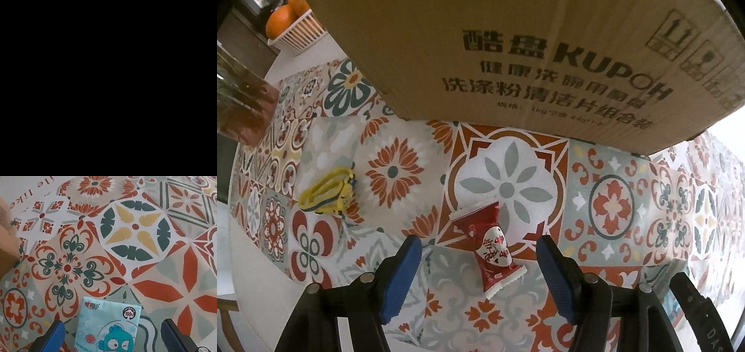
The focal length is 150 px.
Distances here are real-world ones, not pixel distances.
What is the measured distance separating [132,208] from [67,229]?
0.284ft

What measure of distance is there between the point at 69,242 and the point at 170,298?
0.13m

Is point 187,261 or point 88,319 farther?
point 187,261

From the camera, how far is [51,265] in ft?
0.55

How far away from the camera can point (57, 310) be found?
5.90 inches

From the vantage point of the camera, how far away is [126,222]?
17.2 cm

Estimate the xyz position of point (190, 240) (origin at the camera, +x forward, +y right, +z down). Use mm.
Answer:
(155, 97, -30)

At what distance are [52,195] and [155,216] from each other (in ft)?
0.52

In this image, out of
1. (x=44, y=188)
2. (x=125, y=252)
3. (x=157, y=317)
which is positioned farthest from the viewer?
(x=44, y=188)

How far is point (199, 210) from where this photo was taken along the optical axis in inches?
6.54

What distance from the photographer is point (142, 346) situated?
0.420 feet

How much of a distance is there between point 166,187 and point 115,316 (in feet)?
0.62

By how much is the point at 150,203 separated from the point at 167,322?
0.15m

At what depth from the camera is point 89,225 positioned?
0.18 metres

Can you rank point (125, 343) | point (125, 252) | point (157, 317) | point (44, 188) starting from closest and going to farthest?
point (125, 343) < point (157, 317) < point (125, 252) < point (44, 188)

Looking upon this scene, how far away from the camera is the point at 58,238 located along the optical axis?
17.8 cm

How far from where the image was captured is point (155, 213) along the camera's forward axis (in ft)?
0.56

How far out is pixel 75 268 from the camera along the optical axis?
162mm

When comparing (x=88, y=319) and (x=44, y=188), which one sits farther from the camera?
(x=44, y=188)

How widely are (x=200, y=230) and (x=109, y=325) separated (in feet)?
0.51

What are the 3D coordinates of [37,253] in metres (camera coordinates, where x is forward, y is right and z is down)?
(0.176, -0.093, -0.016)

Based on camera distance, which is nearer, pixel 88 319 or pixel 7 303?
pixel 88 319

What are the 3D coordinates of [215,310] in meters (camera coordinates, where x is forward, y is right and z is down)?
(0.127, 0.119, 0.048)
